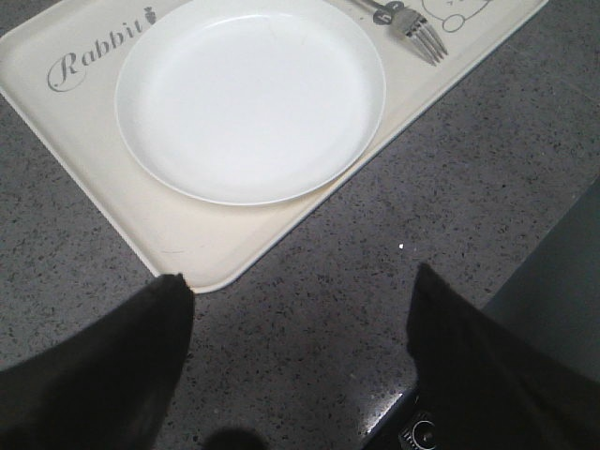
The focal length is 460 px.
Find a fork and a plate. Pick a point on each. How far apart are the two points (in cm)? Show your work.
Fork: at (405, 19), depth ≈ 35.9 cm
Plate: at (248, 100), depth ≈ 33.4 cm
Offset across the image ≈ 13.7 cm
Depth offset = 35.9 − 33.4 = 2.5 cm
Straight-line distance = √(offset across the image² + depth offset²) = √(13.7² + 2.5²) = 13.9 cm
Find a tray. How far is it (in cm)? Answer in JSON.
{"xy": [61, 60], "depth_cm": 35.7}
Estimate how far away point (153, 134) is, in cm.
32.1
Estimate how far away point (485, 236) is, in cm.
29.0
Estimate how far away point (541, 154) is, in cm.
31.4
